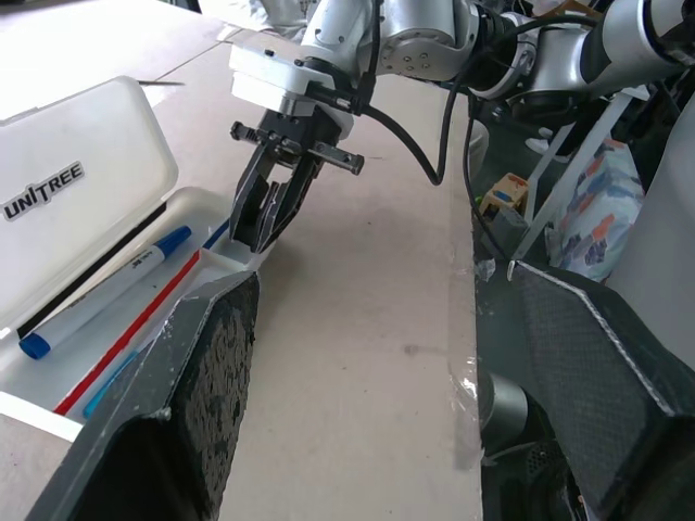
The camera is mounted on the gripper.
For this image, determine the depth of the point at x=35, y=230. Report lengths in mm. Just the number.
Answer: 226
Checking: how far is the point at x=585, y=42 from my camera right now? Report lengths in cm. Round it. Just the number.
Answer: 31
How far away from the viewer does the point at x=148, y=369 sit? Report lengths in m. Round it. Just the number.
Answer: 0.06
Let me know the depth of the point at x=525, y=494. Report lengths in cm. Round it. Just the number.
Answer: 31
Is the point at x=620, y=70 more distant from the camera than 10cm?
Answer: yes
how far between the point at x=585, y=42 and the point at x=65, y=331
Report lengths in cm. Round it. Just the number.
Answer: 39
